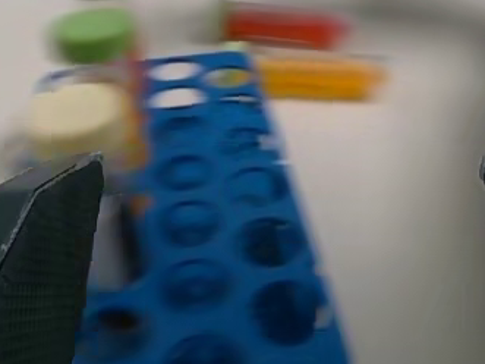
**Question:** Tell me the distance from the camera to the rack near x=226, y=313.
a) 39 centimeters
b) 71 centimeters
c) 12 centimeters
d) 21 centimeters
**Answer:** d)

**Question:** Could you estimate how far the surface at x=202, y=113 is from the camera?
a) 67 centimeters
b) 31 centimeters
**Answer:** b)

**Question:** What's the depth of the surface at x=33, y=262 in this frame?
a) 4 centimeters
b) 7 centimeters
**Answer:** b)

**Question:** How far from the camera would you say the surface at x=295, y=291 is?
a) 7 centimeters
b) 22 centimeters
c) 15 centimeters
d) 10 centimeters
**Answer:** b)

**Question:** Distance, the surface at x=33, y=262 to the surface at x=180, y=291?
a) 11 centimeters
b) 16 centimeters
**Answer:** b)

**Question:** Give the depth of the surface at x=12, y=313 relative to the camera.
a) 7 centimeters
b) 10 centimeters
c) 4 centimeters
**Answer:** a)

